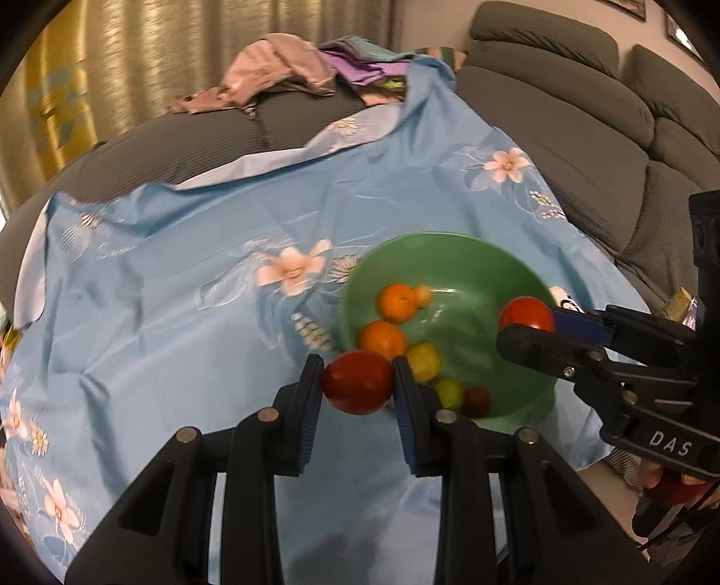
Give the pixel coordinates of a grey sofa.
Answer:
(585, 135)

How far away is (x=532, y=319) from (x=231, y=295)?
29.8 centimetres

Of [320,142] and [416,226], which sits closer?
[416,226]

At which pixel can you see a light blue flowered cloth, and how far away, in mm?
(180, 279), 323 mm

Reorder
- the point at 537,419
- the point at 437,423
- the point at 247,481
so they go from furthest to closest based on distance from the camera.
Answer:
the point at 537,419, the point at 437,423, the point at 247,481

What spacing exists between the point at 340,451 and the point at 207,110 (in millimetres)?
635

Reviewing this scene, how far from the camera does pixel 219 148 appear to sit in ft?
1.48

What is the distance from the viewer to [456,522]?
40mm

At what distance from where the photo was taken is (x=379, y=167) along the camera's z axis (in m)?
0.54

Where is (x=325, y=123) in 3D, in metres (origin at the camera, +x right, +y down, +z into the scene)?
(-0.080, -0.388, 0.537)

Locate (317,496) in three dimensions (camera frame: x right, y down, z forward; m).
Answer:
(-0.035, 0.163, 0.177)

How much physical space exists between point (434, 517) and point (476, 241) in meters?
0.27

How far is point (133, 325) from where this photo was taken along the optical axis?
0.25 metres

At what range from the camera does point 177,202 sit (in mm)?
420

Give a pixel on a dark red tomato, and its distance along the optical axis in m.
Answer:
(358, 381), 0.102 m

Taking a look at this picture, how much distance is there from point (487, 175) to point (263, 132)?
51.5 centimetres

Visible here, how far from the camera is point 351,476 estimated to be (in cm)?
18.6

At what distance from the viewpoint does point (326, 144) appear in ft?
1.72

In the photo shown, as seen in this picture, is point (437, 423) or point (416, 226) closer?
point (437, 423)

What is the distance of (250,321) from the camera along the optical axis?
291mm
